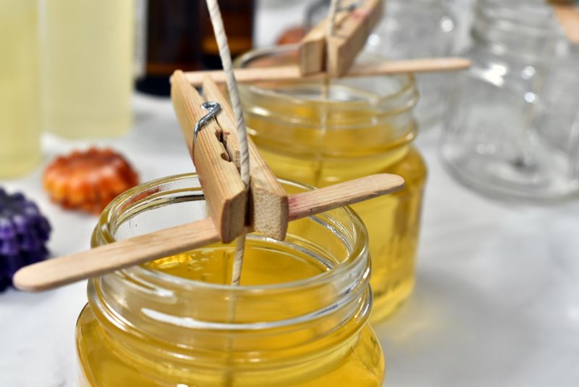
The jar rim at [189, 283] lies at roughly 32.9 centimetres from the camera.
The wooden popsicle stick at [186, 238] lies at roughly 33.6 centimetres from the camera.
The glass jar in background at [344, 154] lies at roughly 45.0 centimetres from the camera.
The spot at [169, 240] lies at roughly 33.3 centimetres from the camera.
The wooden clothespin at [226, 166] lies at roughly 34.9 centimetres from the camera.
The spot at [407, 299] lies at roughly 49.3 centimetres from the camera.
